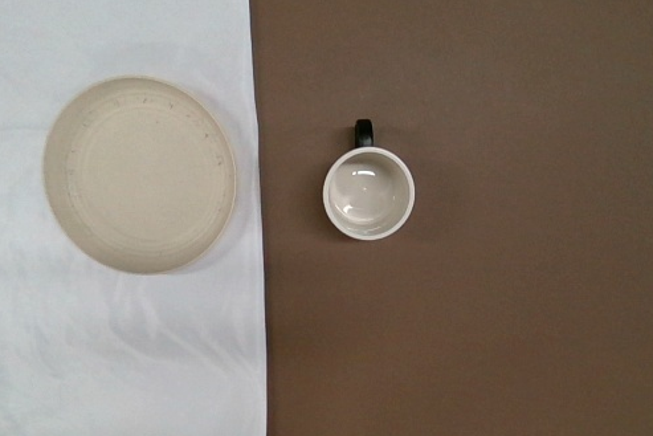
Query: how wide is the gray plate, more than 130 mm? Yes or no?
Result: Yes.
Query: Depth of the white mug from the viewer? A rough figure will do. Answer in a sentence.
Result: The white mug sits about 604 mm away.
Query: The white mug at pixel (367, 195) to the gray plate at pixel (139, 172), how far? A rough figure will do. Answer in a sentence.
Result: The distance is about 272 mm.
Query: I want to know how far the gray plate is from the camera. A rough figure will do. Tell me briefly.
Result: Estimated at 610 mm.
